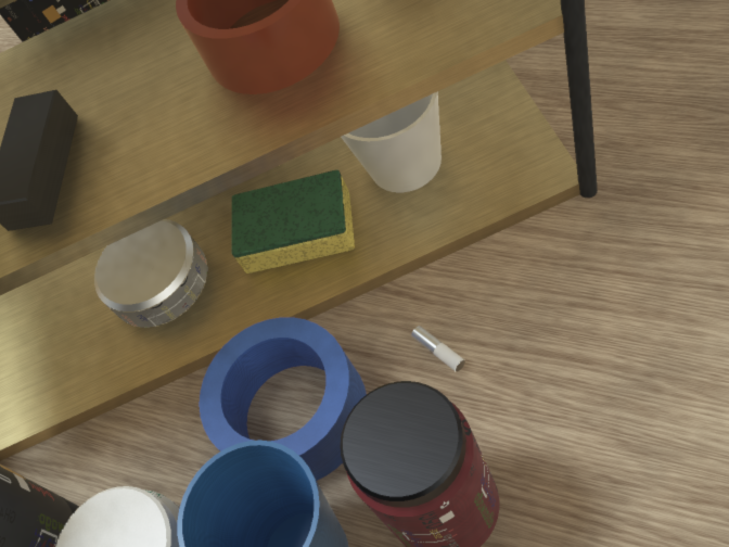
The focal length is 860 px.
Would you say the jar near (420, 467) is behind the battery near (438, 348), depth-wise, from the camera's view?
No.
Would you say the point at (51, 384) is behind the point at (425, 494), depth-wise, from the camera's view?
Yes.
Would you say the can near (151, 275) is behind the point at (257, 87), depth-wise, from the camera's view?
Yes.
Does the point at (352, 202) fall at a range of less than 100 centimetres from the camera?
Yes.
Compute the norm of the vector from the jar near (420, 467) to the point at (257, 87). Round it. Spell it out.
Twenty-five centimetres.
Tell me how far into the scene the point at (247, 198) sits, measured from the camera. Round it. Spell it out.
Sixty-eight centimetres.
